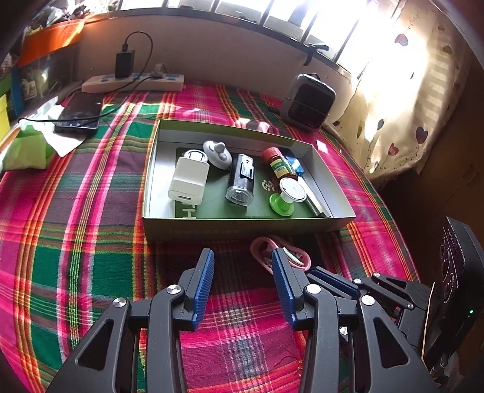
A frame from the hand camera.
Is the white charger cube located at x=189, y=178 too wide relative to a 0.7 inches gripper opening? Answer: yes
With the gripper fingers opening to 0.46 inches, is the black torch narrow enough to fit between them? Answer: no
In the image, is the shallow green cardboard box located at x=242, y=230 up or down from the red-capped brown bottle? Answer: down
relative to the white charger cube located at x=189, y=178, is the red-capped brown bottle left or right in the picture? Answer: right
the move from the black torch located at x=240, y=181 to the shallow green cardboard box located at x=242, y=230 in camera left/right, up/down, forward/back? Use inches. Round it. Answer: right by 0 inches, then down by 2 inches, then back by 1 inch
